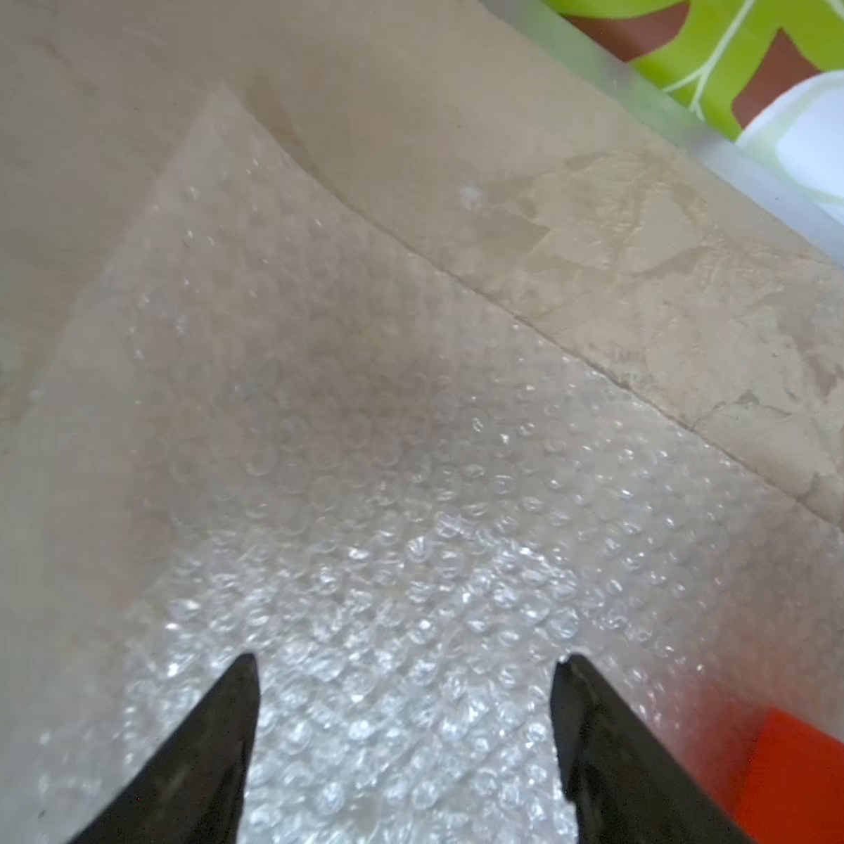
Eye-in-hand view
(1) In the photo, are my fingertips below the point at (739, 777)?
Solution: no
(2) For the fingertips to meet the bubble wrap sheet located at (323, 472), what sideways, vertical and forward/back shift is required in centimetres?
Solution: 2.6 to the left, 1.2 up, 5.5 forward
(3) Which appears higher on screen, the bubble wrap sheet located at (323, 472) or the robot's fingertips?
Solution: the bubble wrap sheet located at (323, 472)
